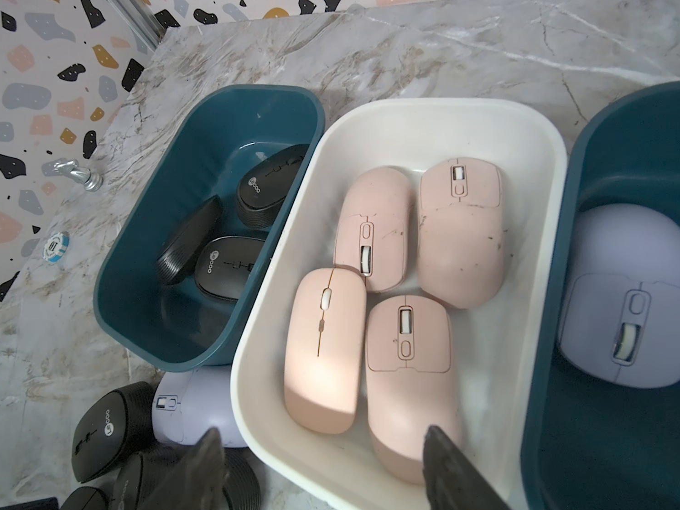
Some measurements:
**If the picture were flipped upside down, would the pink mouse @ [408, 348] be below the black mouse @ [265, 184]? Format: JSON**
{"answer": "no"}

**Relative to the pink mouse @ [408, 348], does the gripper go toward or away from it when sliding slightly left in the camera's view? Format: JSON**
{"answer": "away from"}

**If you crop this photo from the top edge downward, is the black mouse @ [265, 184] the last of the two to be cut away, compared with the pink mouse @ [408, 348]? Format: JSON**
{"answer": "no"}

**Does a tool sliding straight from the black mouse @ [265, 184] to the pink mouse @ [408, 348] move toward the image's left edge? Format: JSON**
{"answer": "no"}

